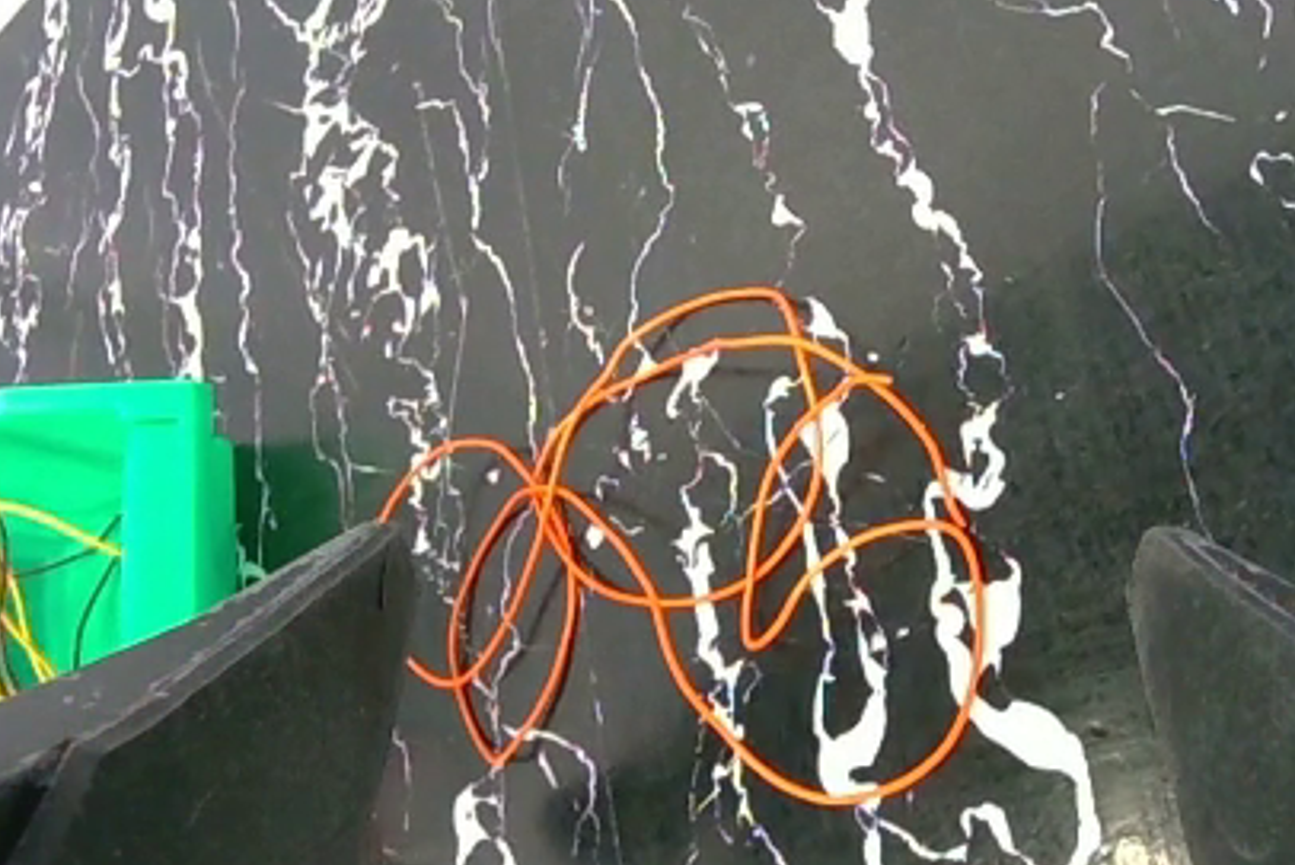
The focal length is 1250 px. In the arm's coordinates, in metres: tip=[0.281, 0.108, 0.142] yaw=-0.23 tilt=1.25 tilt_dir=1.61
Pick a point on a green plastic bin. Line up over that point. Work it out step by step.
Green plastic bin: pixel (122, 461)
Where the gripper would land: (1181, 637)
Error right in the image ≈ -0.368 m
Error up in the image ≈ 0.081 m
Image right, in the arm's axes = (cos(yaw), sin(yaw)) = (cos(-0.23), sin(-0.23)) = (0.974, -0.228)
Image up, in the arm's axes = (-sin(yaw), cos(yaw)) = (0.228, 0.974)
Move = error right × image right + error up × image up = -0.368 × (0.974, -0.228) + 0.081 × (0.228, 0.974) = (-0.340, 0.163) m
New position = tip + move = (0.281, 0.108) + (-0.340, 0.163) = (-0.059, 0.271) m
Distance to move = √((-0.340)² + 0.163²) = 0.377 m
Lined up to begin with (within 0.02 m)? 0.377 ≥ 0.02, so no
